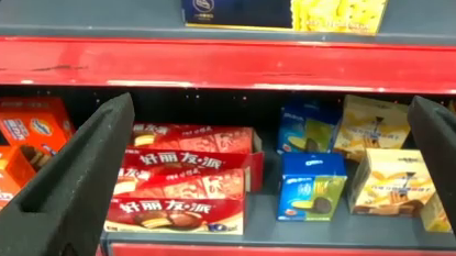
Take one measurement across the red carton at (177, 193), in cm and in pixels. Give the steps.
Physical span: about 12.3 cm
Edge pixels: (176, 231), (179, 151)
Span in the image = sqrt((179 - 176)^2 + (231 - 151)^2) = 80 px
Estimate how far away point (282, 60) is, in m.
0.275
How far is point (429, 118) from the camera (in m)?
0.111
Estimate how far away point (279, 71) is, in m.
0.279
